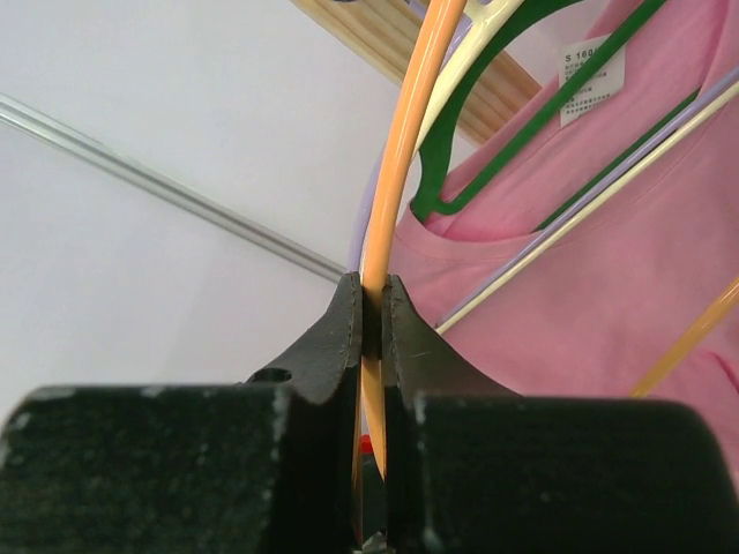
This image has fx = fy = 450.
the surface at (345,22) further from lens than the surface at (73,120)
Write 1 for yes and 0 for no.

0

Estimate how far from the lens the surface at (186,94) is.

Roughly 0.619 meters from the viewpoint.

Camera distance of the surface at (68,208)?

It's roughly 0.691 meters from the lens.

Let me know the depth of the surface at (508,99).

About 0.244 meters.

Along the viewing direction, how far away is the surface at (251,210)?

Somewhere near 0.736 meters.

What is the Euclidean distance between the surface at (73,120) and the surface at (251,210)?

I get 0.279 meters.

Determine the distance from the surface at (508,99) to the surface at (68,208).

Roughly 0.701 meters.

